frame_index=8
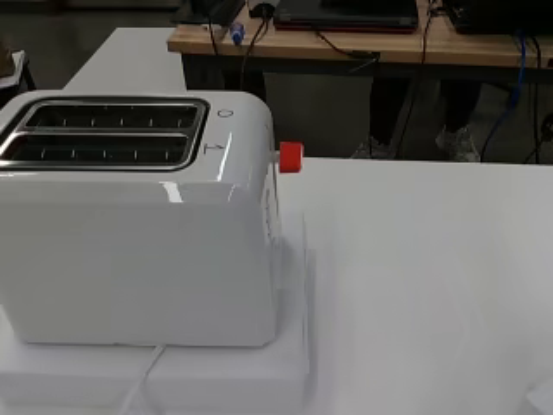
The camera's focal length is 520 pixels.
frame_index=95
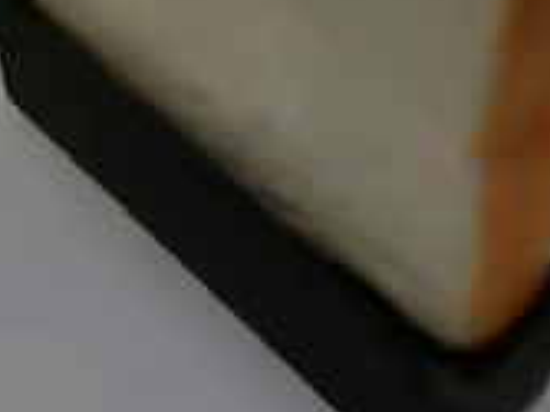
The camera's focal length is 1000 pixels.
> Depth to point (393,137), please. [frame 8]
205.6 centimeters
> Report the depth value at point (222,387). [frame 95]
19.0 centimeters
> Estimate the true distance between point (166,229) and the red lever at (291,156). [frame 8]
13.6 centimeters
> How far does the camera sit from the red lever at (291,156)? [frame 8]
46.4 centimeters
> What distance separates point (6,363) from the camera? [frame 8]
47.7 centimeters
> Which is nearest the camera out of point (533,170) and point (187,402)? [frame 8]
point (187,402)
